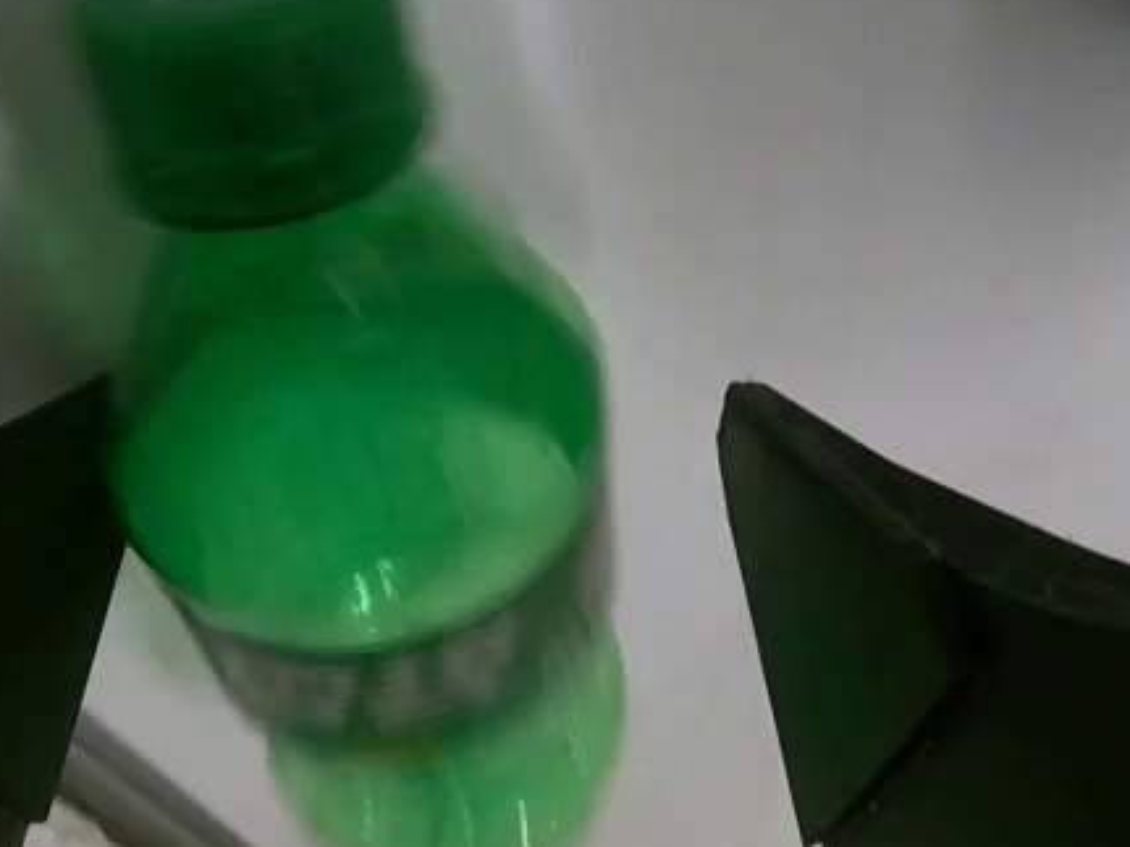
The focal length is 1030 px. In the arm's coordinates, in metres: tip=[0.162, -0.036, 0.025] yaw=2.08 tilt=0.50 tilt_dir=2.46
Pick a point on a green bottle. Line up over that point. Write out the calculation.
Green bottle: at (360, 447)
Where the gripper would land: (375, 318)
Gap right in the image ≈ -0.020 m
Gap up in the image ≈ 0.028 m, ignoring height (the point only appears below the landing spot because of the viewpoint)
Image right, in the arm's axes = (cos(yaw), sin(yaw)) = (cos(2.08), sin(2.08)) = (-0.487, 0.873)
Image up, in the arm's axes = (-sin(yaw), cos(yaw)) = (-0.873, -0.487)
Move = gap right × image right + gap up × image up = -0.020 × (-0.487, 0.873) + 0.028 × (-0.873, -0.487) = (-0.015, -0.031) m
New position = tip + move = (0.162, -0.036) + (-0.015, -0.031) = (0.147, -0.067) m
Distance to move = √((-0.015)² + (-0.031)²) = 0.034 m
Lined up before moving (within 0.02 m)? 0.034 ≥ 0.02, so no
